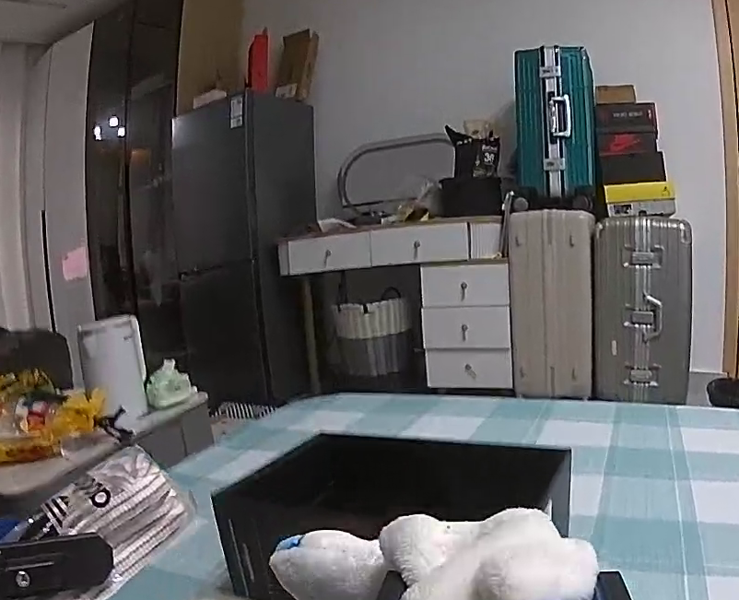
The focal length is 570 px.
Q1. The spot at [648, 146] and the spot at [198, 79]: which one is nearer to the camera?
(A) the spot at [198, 79] (B) the spot at [648, 146]
A1. B

Q2. camera to the spot at [469, 154] longer than camera to the spot at [334, 46]?
(A) Yes (B) No
A2. B

Q3. Give me the depth of the spot at [671, 12].
(A) 312cm (B) 474cm (C) 206cm (D) 719cm
A3. C

